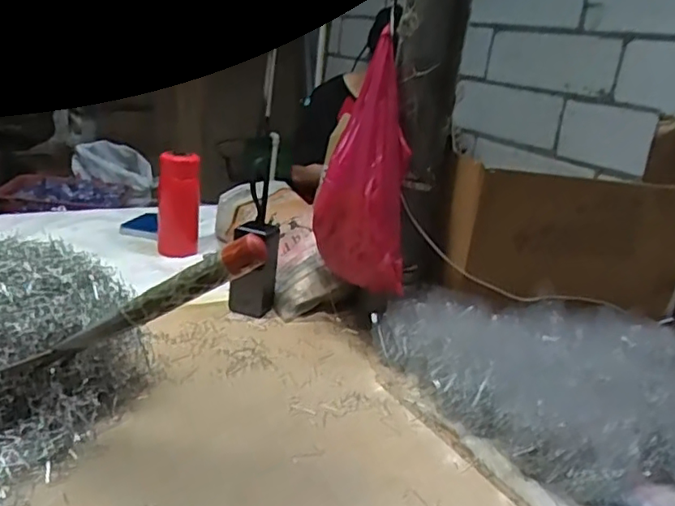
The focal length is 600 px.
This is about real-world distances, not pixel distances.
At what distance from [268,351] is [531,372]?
318mm

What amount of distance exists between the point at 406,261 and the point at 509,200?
163 millimetres

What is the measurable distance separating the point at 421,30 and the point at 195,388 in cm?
50.5

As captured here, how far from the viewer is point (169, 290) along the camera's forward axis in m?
0.49

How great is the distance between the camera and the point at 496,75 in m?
2.12

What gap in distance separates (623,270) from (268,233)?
0.53m

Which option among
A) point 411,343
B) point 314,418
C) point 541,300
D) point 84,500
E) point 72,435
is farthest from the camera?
point 541,300

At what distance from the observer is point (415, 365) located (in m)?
0.74

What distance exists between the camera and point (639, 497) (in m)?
0.59

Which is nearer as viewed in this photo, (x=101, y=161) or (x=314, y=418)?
(x=314, y=418)

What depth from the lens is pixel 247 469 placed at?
1.814ft

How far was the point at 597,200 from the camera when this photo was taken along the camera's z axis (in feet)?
2.72

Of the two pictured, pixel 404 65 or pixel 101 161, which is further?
pixel 101 161

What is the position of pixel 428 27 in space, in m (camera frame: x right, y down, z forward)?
(0.112, -0.277, 0.735)

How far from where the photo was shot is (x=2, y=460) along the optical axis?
1.657 feet

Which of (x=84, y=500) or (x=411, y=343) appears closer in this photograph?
(x=84, y=500)

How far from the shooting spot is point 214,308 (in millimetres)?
852

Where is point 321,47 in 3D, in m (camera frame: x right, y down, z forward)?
(-0.070, -0.913, 2.659)

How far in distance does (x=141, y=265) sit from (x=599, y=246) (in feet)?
2.28

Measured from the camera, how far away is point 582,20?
1.85m

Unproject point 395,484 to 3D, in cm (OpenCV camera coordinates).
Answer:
(5.5, 21.8, 56.4)

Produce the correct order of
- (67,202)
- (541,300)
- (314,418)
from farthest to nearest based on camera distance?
(67,202) > (541,300) > (314,418)

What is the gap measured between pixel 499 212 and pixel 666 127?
1.509ft
